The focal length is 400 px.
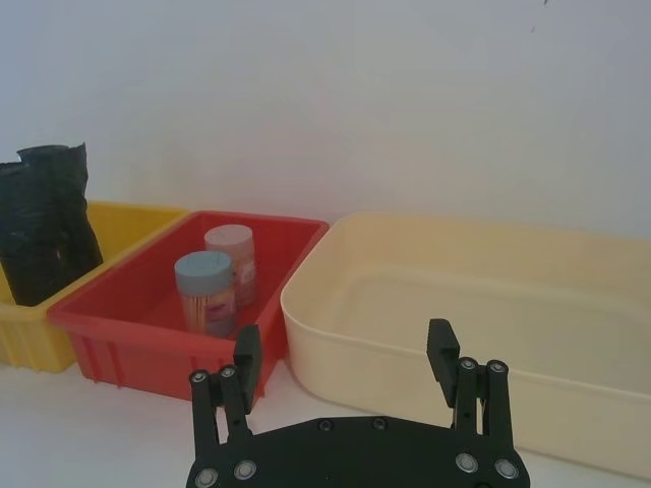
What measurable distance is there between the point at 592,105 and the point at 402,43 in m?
0.207

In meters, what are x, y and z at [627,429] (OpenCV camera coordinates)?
(0.191, 0.119, 0.253)

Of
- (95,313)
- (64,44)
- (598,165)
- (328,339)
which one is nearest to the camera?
(328,339)

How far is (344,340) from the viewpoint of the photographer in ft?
0.938

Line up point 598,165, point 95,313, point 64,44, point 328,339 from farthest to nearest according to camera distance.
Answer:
1. point 64,44
2. point 598,165
3. point 95,313
4. point 328,339

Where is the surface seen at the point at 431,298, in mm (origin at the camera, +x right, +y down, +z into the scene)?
(121, 63, 463)

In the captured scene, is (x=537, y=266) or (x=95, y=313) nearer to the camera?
(x=95, y=313)

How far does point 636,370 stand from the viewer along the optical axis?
0.367 meters

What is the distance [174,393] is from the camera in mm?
335

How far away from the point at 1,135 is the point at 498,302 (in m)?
0.812

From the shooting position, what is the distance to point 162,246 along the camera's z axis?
1.474 ft

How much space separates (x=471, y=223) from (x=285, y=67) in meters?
0.296

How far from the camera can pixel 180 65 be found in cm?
53.7

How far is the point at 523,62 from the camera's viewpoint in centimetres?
40.6

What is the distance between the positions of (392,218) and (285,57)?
236 millimetres

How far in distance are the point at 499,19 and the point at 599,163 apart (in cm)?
18.5

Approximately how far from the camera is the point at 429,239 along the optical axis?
1.619ft

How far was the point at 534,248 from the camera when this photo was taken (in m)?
0.462

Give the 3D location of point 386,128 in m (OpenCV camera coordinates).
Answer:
(0.071, -0.141, 0.487)

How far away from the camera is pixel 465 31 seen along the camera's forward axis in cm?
40.9

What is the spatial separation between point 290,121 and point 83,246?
0.935 ft

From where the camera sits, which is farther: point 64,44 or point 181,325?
point 64,44

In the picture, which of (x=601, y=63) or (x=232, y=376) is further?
(x=601, y=63)
